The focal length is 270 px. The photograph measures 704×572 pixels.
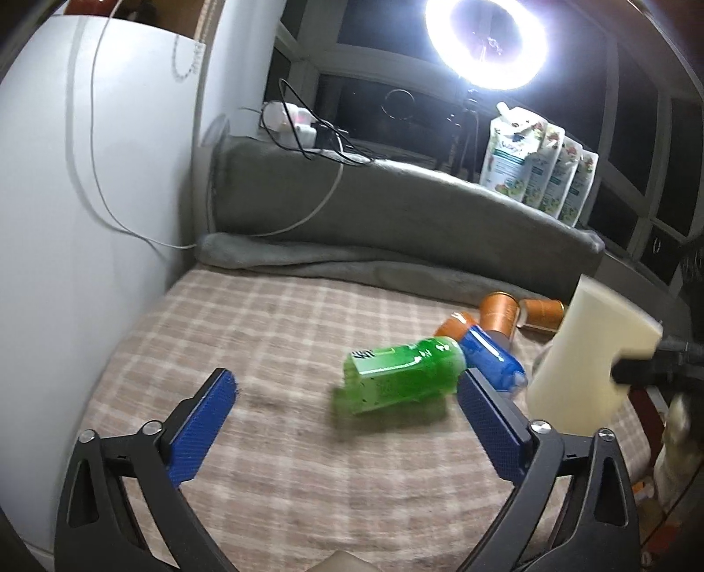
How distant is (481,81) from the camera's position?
0.358 meters

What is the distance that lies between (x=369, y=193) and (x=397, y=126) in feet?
2.808

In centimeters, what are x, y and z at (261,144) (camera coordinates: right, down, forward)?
(-13.9, -23.9, 37.7)

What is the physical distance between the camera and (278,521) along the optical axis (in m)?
0.144

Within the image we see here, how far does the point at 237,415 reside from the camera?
0.216m

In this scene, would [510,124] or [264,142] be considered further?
[510,124]

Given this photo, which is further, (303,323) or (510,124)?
(510,124)

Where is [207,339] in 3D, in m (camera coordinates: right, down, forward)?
(-0.165, 0.055, 0.285)

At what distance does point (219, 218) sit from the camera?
0.431 m

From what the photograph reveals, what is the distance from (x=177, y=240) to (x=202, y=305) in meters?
0.173

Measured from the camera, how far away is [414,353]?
0.252 metres

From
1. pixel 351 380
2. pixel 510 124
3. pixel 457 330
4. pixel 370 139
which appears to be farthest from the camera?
pixel 370 139

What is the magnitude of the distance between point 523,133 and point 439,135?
2.254 ft

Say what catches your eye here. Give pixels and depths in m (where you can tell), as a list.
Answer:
- green bottle (400, 374): 0.233 m
- blue can (492, 357): 0.262 m
- grey cushion (396, 211): 0.423 m
- white wall (88, 219)
- ring light (486, 39)
- plaid cloth (263, 352): 0.288 m

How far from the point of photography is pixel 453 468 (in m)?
0.203

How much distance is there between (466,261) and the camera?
0.461 m

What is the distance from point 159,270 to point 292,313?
0.249m

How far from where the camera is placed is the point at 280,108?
34.7 cm
